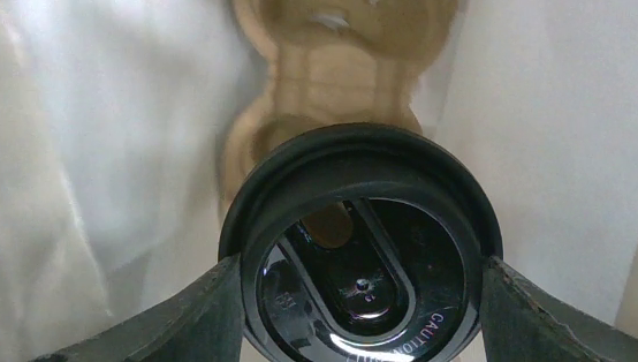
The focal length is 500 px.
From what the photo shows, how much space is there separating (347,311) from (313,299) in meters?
0.01

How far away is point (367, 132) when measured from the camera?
141mm

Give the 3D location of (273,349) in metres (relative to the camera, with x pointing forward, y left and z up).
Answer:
(0.147, 0.013, -0.050)

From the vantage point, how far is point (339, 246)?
0.14 meters

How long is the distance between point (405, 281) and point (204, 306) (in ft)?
0.19

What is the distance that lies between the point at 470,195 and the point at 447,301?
3.1cm

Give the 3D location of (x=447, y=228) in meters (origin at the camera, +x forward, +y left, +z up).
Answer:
(0.133, -0.035, -0.013)

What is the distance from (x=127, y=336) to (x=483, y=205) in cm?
9.8

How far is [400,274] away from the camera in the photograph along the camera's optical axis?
139 millimetres

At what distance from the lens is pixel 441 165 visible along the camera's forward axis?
14.0 cm

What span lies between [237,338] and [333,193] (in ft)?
0.15

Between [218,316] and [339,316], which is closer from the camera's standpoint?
[218,316]

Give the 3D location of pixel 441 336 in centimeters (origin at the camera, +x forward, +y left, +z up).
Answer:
(14.2, -3.6, -4.6)

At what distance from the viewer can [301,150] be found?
14.3 cm

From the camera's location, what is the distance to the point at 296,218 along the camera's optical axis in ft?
0.44

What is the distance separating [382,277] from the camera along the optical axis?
14.3 cm

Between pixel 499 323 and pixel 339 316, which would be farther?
pixel 339 316

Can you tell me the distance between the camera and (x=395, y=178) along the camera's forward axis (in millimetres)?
131

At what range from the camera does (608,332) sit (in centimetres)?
8.4
